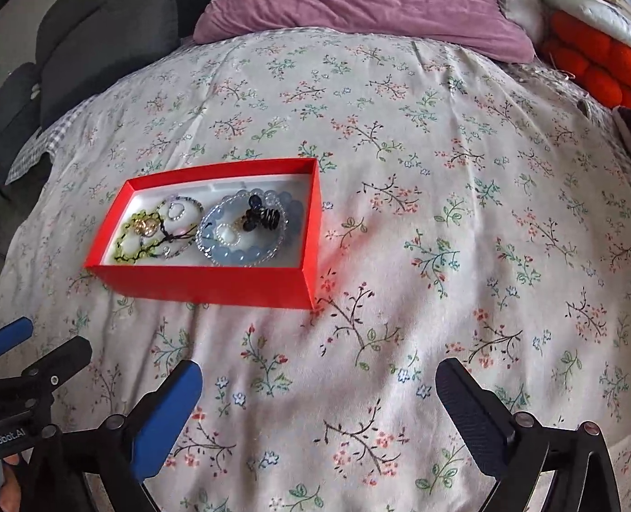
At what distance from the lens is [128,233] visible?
200mm

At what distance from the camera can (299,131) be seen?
0.969 feet

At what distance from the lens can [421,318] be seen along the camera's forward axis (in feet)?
0.582

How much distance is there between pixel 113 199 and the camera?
27.5 cm

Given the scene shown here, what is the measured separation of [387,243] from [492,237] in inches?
3.85

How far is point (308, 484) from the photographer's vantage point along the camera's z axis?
12.6 centimetres

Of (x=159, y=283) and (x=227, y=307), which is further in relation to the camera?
(x=227, y=307)

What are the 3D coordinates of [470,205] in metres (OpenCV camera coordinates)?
(0.141, -0.050, 0.227)

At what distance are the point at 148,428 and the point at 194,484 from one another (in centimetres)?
12.7

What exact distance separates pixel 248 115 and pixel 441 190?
0.248 meters

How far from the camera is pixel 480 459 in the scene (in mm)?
58

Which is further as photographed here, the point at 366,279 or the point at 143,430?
the point at 366,279

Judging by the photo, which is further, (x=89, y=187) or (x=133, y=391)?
(x=89, y=187)

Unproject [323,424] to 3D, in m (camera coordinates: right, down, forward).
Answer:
(0.004, 0.102, 0.148)

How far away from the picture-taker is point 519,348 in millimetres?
154

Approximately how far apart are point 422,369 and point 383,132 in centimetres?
24.4

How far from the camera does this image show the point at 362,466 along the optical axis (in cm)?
13.1

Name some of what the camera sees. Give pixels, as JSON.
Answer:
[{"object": "green bracelet", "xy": [134, 245]}, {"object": "blue bracelet", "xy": [237, 255]}]
